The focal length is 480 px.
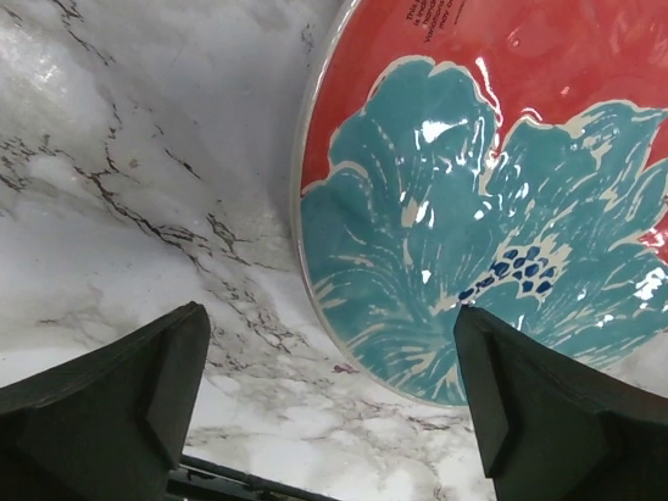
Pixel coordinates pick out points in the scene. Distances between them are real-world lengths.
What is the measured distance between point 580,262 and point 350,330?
4.39 inches

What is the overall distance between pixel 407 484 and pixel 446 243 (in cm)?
16.9

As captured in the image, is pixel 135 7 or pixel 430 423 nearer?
pixel 135 7

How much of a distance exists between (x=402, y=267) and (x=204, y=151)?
8.1cm

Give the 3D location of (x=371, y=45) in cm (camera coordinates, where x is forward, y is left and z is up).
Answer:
(12.7, -1.0, 5.4)

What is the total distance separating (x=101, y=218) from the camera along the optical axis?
156 millimetres

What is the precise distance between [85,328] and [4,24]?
3.87 inches

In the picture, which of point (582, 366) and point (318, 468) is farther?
point (318, 468)

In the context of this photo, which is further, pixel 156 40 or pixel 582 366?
pixel 156 40

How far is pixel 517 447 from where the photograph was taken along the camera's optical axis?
0.097m

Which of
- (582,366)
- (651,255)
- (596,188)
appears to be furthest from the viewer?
(651,255)

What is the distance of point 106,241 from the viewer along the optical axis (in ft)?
0.524

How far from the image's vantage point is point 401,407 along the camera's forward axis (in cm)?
24.0

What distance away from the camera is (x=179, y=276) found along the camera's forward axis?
0.567 ft

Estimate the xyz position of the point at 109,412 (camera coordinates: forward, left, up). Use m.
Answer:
(0.091, 0.042, -0.031)

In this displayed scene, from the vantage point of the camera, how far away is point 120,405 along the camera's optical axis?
95 millimetres

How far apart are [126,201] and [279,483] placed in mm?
167

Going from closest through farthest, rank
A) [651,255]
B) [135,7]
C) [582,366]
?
[582,366] → [135,7] → [651,255]

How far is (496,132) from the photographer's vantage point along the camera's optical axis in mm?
164

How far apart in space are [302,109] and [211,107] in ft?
0.092

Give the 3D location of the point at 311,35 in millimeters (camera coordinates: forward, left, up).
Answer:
(145, 7, 65)

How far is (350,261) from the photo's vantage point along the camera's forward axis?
0.163 metres

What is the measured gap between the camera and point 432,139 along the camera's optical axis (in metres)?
0.157
